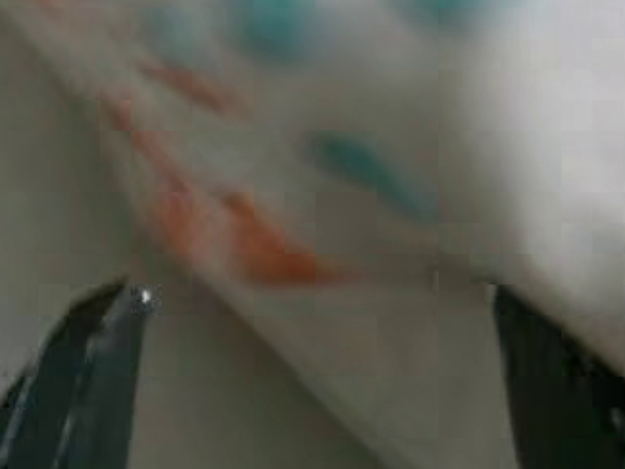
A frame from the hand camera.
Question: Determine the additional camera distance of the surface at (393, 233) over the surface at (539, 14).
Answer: 2.2 centimetres

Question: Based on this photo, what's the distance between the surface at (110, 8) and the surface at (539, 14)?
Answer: 6.3 centimetres

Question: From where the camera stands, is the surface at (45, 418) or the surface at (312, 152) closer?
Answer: the surface at (45, 418)

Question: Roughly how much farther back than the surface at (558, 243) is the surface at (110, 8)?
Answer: 3.2 centimetres

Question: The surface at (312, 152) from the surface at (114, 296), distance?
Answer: 3.0 centimetres

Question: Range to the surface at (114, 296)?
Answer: 9.6 centimetres

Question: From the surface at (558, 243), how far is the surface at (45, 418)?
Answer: 5.4 centimetres

